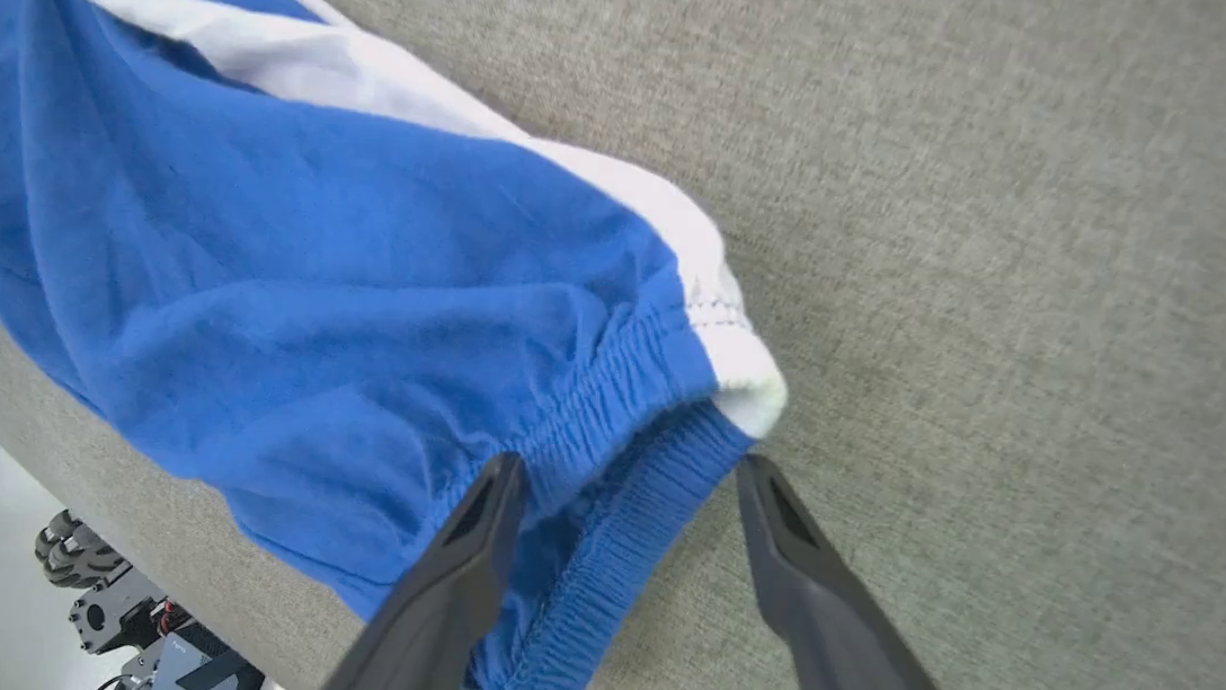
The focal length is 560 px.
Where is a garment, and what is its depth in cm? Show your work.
Position in the image: (309, 276)
Opposite edges: (153, 459), (465, 91)
Size in pixels = √((465 − 153)² + (459 − 91)²) = 482 px
Actual size ≈ 13.3 cm
Depth = focal length × actual size / size in pixels = 560 × 13.3 / 482 = 15.5 cm
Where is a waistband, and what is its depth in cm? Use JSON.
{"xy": [601, 389], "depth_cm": 11.2}
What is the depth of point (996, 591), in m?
0.125
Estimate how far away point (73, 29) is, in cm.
15.6
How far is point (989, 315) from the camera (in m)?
0.121
